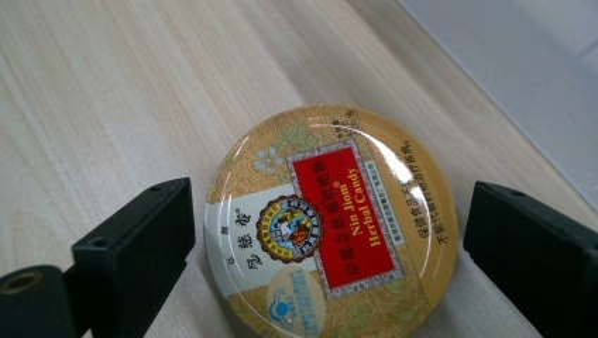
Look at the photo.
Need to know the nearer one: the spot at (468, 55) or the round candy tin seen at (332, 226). the round candy tin seen at (332, 226)
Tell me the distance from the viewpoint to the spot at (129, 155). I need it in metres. Around 0.116 m.
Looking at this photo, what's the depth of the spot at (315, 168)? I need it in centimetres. Looks like 9.0 cm.
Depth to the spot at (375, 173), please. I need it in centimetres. 8.9 cm, roughly.
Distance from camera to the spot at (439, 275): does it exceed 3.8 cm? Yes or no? Yes.
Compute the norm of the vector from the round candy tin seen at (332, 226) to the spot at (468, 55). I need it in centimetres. About 9.9 cm, straight-line.
